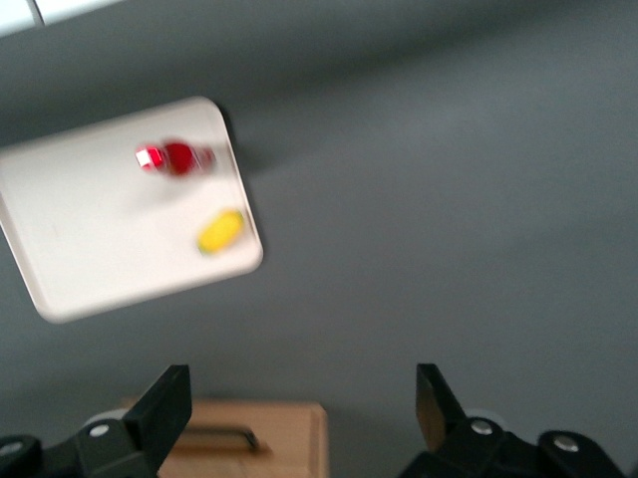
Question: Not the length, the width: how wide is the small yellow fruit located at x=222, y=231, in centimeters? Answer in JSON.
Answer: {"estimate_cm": 4.3}

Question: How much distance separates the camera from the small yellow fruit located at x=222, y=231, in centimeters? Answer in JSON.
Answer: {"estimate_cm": 57.4}

